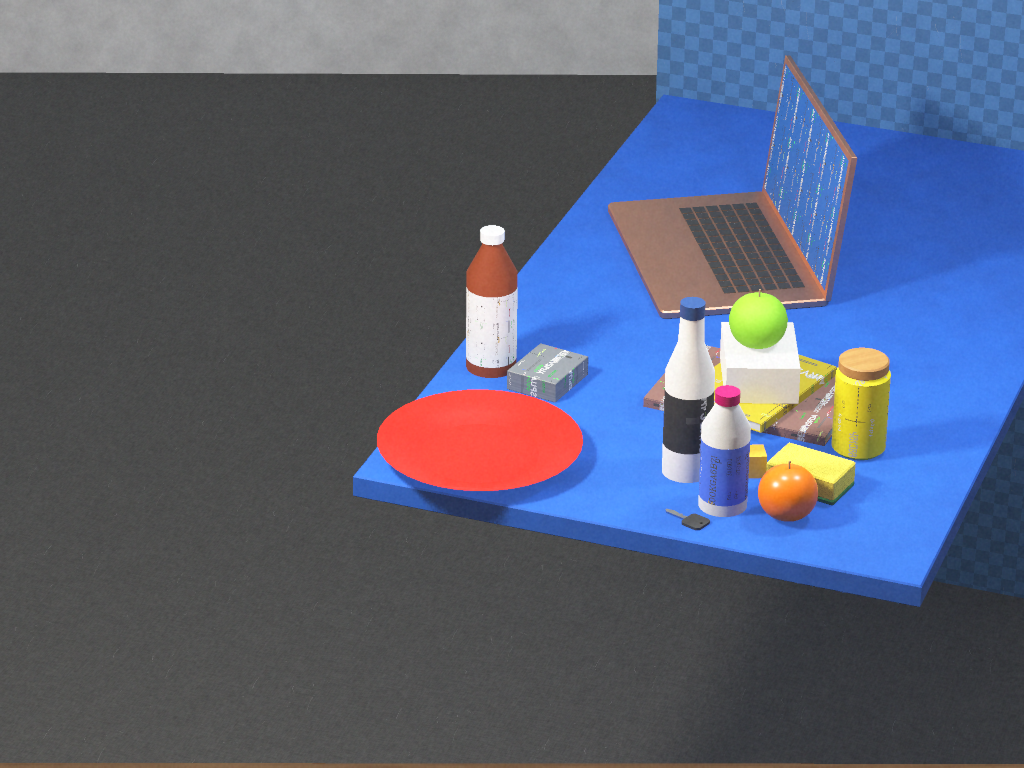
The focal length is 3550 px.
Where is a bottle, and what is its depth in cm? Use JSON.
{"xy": [491, 308], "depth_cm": 449.1}
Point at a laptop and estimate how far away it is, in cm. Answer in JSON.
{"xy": [753, 227], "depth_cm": 490.2}
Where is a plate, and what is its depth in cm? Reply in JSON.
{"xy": [479, 440], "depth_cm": 438.8}
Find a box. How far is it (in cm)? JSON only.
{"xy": [547, 372], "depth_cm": 449.6}
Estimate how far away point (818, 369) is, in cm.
451.6
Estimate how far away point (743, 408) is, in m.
4.424
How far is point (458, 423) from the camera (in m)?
4.423
